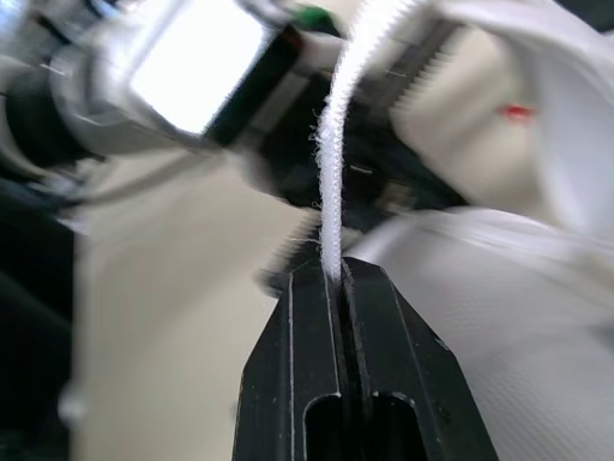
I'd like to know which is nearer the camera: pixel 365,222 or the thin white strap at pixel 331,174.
Closer: the thin white strap at pixel 331,174

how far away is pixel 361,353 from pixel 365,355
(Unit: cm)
About 0.1 centimeters.

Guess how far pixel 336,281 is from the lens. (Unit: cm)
Looks like 8.4 centimeters.

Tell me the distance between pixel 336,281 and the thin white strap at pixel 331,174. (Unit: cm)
Roughly 1.9 centimeters.

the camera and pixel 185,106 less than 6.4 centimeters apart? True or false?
False.

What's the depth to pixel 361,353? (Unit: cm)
That's 6.6 centimeters.

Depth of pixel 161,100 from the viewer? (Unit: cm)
Looks like 10.4 centimeters.

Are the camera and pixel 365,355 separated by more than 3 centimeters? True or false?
True.

